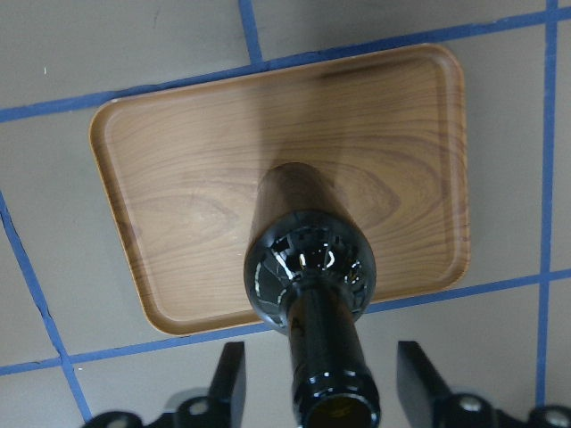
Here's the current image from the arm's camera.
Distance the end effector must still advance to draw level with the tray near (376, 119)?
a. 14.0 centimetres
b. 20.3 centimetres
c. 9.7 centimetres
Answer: b.
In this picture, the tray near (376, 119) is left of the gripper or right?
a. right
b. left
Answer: a.
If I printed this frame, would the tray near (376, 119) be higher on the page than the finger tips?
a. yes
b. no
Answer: a.
